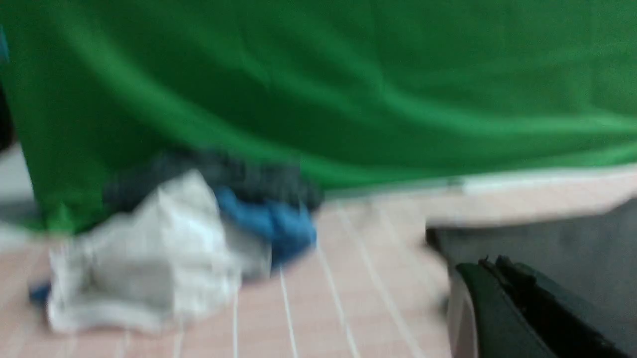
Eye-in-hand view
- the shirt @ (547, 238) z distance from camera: 52.3 cm
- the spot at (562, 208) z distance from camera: 60.5 cm
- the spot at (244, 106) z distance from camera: 64.1 cm
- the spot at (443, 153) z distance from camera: 70.7 cm
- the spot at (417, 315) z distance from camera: 40.9 cm
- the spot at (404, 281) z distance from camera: 45.9 cm
